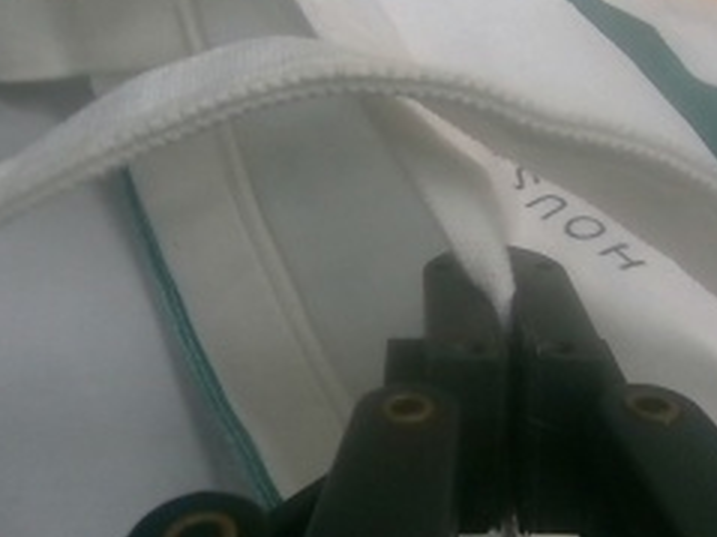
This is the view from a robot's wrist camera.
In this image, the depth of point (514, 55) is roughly 202 millimeters.
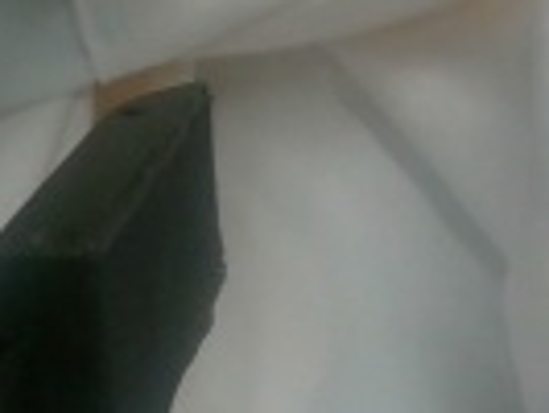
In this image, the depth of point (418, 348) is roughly 231 millimeters.
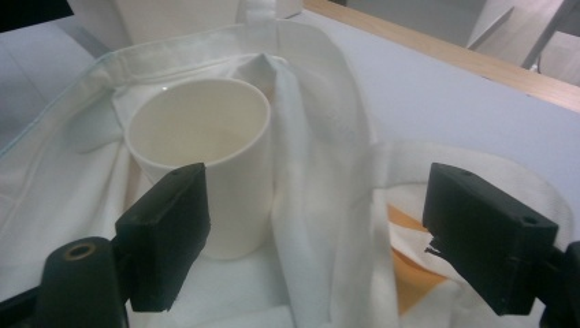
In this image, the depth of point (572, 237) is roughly 212 millimeters.
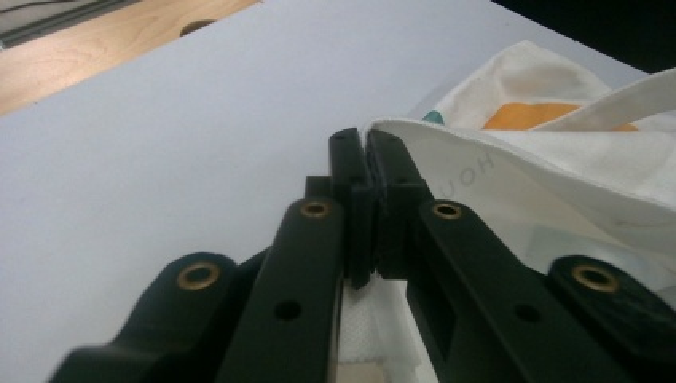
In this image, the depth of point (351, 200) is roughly 89 millimeters.
